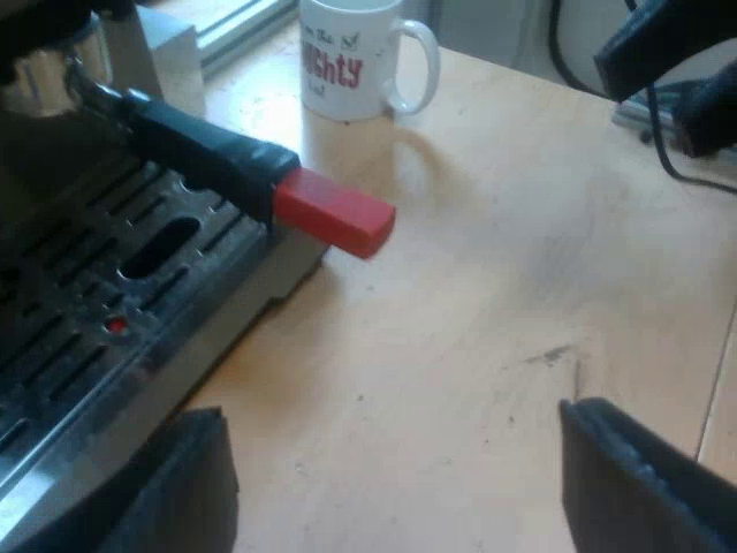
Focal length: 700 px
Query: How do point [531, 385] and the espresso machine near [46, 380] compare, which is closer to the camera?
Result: the espresso machine near [46, 380]
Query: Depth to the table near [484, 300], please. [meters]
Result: 0.450 m
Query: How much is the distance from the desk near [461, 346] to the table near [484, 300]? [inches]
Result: 1.7 in
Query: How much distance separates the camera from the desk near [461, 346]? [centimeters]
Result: 42.2 cm
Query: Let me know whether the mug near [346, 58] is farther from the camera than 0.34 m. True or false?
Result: true
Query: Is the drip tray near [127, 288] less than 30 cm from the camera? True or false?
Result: false
